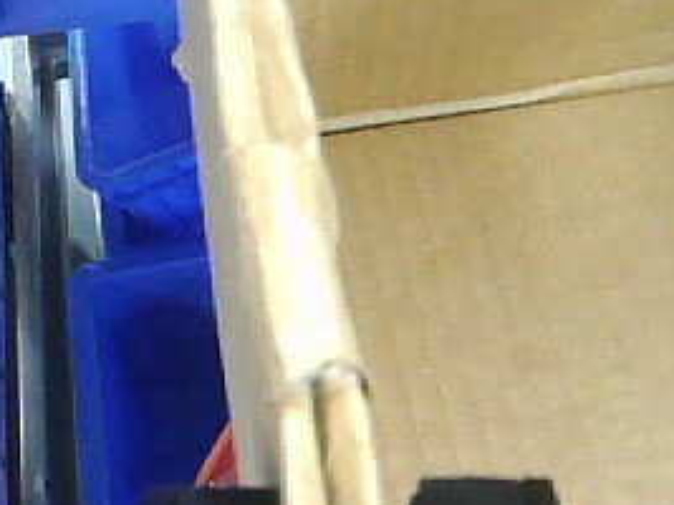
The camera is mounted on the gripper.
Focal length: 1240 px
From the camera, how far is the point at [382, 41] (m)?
0.326

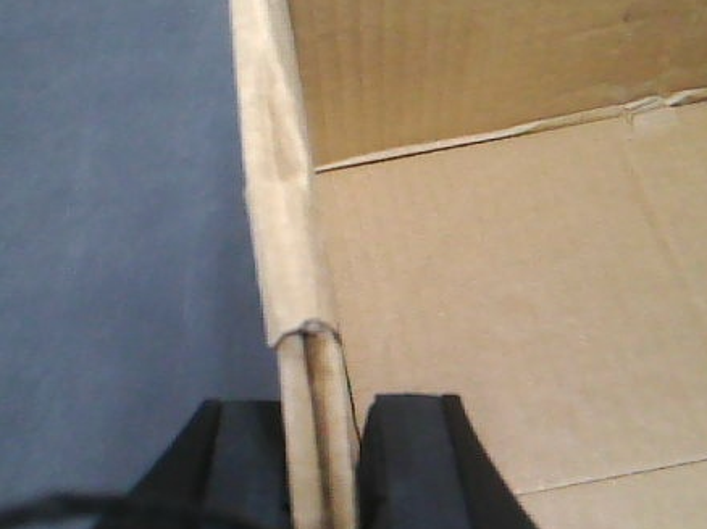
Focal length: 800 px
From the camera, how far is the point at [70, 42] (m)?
0.715

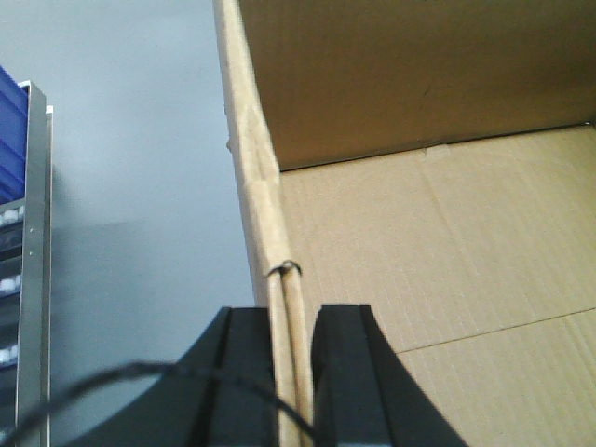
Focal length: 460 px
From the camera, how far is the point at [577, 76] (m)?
0.328

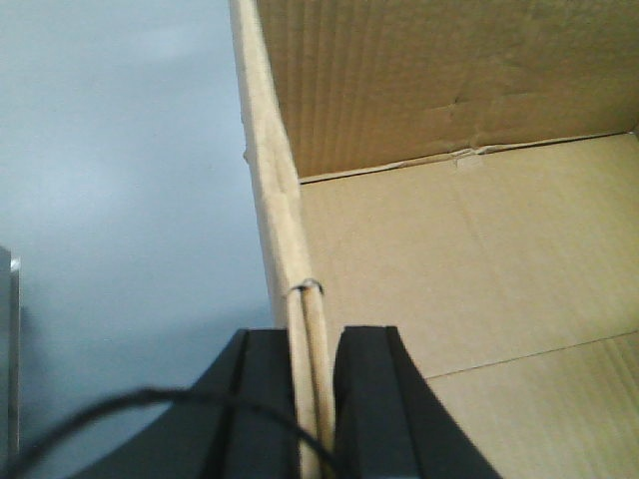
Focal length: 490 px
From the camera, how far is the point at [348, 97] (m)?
0.292

